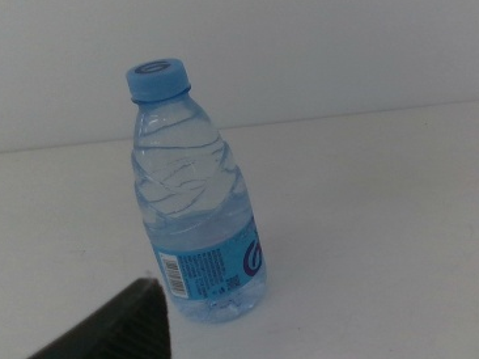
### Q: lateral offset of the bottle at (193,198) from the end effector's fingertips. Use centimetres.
7.9 cm left.

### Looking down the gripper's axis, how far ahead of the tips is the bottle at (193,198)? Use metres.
About 0.211 m.

